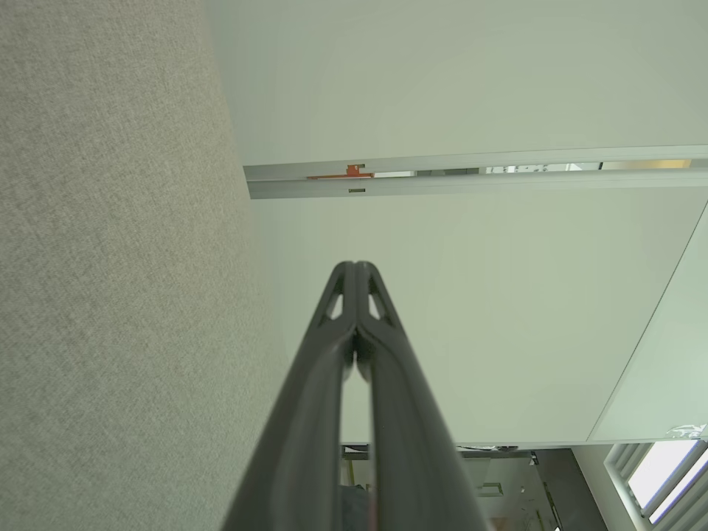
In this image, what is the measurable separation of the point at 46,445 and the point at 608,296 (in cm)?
108.6

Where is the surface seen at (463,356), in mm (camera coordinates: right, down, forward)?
(312, 258, 1038)

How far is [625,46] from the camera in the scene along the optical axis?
597mm

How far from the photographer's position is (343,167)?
2.393ft

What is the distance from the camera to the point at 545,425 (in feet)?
4.01

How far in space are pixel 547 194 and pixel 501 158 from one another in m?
0.14

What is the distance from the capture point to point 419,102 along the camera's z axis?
2.155 feet

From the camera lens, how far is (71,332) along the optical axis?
0.17 m

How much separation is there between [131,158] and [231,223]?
0.15 meters

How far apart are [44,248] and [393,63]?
0.62m

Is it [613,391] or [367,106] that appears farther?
[613,391]

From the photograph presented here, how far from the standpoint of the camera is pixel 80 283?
0.572ft

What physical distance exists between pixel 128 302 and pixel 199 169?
13.5 centimetres

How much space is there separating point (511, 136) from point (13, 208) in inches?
29.29

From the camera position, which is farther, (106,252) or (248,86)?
(248,86)

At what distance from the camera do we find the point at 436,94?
649 millimetres

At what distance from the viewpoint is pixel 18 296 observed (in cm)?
14.3

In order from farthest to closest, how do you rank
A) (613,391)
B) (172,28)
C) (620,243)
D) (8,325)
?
(613,391) → (620,243) → (172,28) → (8,325)

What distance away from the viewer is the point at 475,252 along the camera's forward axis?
844 mm

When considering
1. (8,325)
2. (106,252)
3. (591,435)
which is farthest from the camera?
(591,435)

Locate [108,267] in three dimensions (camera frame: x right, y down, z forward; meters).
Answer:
(-0.136, 0.001, 0.193)

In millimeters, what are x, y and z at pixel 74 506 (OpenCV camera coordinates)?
(-140, 121, 171)

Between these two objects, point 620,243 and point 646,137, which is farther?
point 620,243
